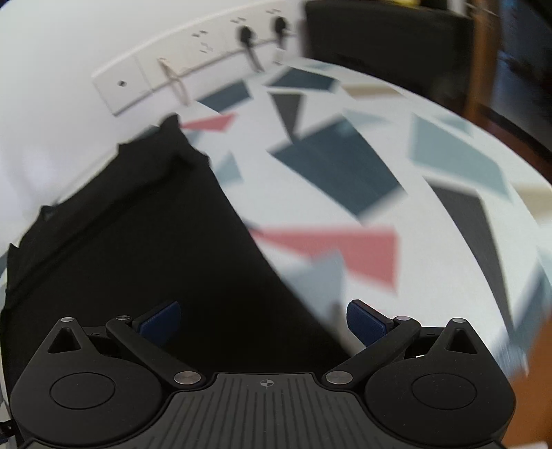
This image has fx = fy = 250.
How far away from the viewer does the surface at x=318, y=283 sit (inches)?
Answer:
7.4in
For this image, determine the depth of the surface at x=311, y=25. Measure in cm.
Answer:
39.2cm
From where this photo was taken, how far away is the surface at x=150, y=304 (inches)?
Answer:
7.9in
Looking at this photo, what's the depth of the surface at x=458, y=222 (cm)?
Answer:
18.0cm
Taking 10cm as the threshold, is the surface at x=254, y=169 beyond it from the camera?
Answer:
Yes
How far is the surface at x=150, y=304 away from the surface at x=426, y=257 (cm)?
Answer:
23.0cm
